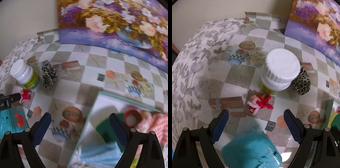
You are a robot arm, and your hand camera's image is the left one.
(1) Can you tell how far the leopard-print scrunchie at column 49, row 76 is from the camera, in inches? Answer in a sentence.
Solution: The leopard-print scrunchie at column 49, row 76 lies at roughly 7.4 in from the camera.
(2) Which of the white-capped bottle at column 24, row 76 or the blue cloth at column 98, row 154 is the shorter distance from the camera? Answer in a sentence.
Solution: Out of the white-capped bottle at column 24, row 76 and the blue cloth at column 98, row 154, closest to the camera is the blue cloth.
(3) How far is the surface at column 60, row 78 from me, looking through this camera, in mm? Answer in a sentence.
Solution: The surface at column 60, row 78 has a depth from the camera of 236 mm.
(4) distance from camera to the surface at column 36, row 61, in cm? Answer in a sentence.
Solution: Looking through the camera, the surface at column 36, row 61 is about 28.1 cm away.
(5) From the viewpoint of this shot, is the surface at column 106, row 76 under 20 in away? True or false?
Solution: True.
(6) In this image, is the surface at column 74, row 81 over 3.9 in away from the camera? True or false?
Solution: True.
